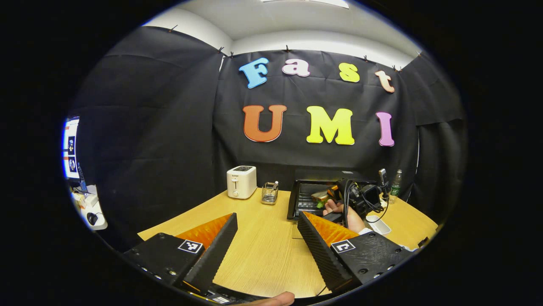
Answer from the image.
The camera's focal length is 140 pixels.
The white toaster at pixel (242, 182) and the wooden table at pixel (263, 255) sit about 41.6 centimeters from each other.
Point (262, 181) and point (203, 117) sit about 65.7 centimeters from each other.
Point (339, 239) and point (250, 83) sit about 116.4 centimeters from each other.
Point (366, 80) and point (222, 220) sit about 132.2 centimeters from each other.
For the wooden table at pixel (263, 255) versus the white toaster at pixel (242, 182), closer to the camera is the wooden table.
From the camera's viewpoint, the closer of point (339, 239) and point (379, 134) is point (339, 239).
As far as I can tell, point (262, 181) is 91.1 centimeters from the camera.
